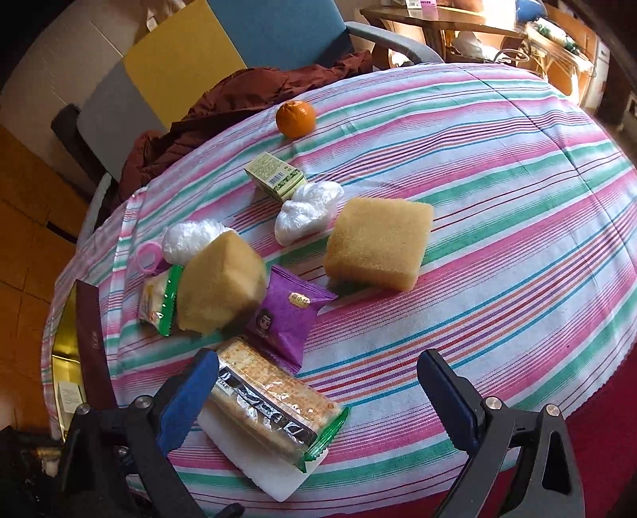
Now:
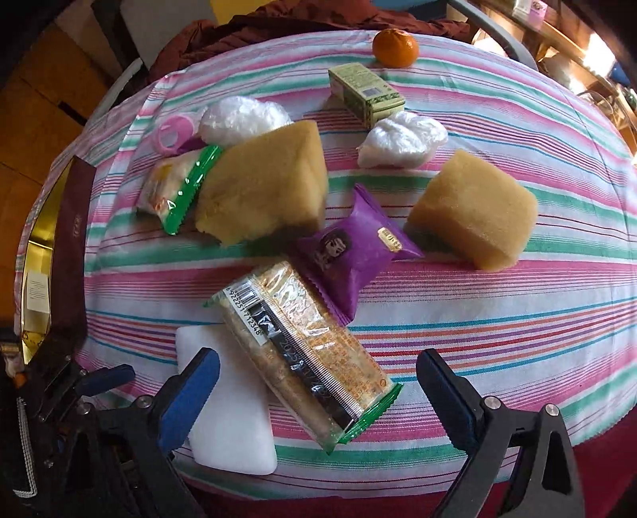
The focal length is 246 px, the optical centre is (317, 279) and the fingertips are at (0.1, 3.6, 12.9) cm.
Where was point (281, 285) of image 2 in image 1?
[240, 357]
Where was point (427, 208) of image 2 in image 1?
[328, 264]
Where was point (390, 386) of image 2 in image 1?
[340, 409]
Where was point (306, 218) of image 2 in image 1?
[248, 303]
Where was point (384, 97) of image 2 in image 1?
[286, 179]
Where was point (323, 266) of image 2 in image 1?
[265, 336]
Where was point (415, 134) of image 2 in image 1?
[310, 204]
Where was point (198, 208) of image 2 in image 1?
[178, 314]
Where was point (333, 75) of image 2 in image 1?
[248, 172]
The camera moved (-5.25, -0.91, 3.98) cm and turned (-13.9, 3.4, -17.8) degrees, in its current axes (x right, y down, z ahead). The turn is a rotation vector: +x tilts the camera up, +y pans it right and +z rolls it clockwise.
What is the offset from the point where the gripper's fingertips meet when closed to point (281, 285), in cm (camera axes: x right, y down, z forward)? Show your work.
In image 1: (240, 357)
Lens distortion: too large to triangulate
Depth ≈ 12.6 cm
Right of the camera = (x - centre x) × depth / focal length = (281 - 317) × 12.6 / 246 = -1.8 cm
Down from the camera = (y - centre y) × depth / focal length = (285 - 279) × 12.6 / 246 = 0.3 cm
Offset = (right, down, depth) - fingertips = (-1.8, 0.3, 12.6) - (0.1, 3.6, 12.9) = (-1.9, -3.3, -0.3) cm
Would closing now pinch that exact spot? no
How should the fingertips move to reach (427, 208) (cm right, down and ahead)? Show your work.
In image 1: (328, 264)
Lens distortion: too large to triangulate
Depth ≈ 12.2 cm
Right of the camera ≈ 6.1 cm
Down from the camera ≈ -3.9 cm
Offset = (right, down, depth) - fingertips = (6.1, -3.9, 12.2) - (0.1, 3.6, 12.9) = (6.0, -7.5, -0.7) cm
Would closing now pinch that exact spot? no
